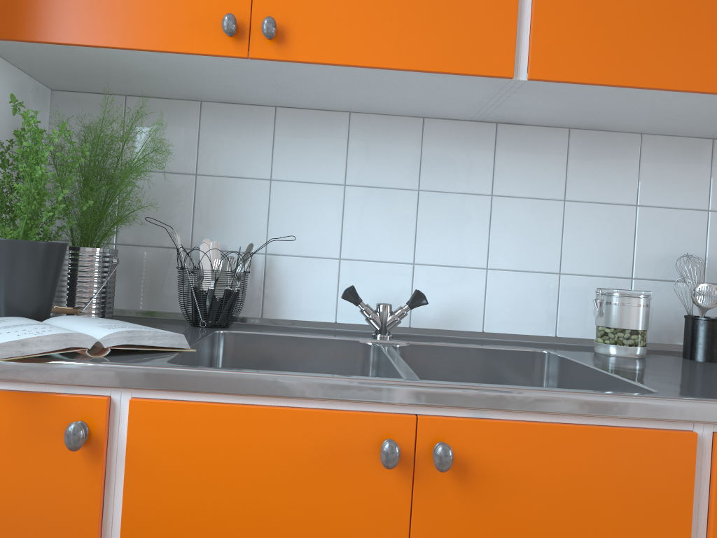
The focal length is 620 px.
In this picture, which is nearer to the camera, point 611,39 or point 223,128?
point 611,39

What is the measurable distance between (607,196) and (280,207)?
32.7 inches

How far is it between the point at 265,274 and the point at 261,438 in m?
0.71

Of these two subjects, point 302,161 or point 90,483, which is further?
point 302,161

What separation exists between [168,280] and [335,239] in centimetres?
43

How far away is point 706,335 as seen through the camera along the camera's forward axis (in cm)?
138

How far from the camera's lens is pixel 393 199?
157 cm

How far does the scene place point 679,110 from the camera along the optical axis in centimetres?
136

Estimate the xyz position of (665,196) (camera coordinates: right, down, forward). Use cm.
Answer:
(83, -17, 159)

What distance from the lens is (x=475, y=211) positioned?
157 centimetres

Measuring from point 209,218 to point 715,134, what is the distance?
1.28 meters

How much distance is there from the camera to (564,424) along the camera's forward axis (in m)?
0.90

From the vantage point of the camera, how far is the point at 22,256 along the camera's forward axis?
1.07 m

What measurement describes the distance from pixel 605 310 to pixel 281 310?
0.76m

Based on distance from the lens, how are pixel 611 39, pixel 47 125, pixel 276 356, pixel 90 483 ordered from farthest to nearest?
pixel 47 125, pixel 276 356, pixel 611 39, pixel 90 483

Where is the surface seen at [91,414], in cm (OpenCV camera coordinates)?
(-35, 22, 88)

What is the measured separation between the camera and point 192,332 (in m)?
1.30

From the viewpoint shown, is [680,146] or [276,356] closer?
[276,356]

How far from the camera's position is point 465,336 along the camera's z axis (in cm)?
156

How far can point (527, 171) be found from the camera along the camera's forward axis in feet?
5.17

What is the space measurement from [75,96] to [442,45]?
3.02 ft

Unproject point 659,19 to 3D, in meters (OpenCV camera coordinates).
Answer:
(0.63, -0.48, 1.22)

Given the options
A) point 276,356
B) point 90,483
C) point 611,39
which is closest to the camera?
point 90,483
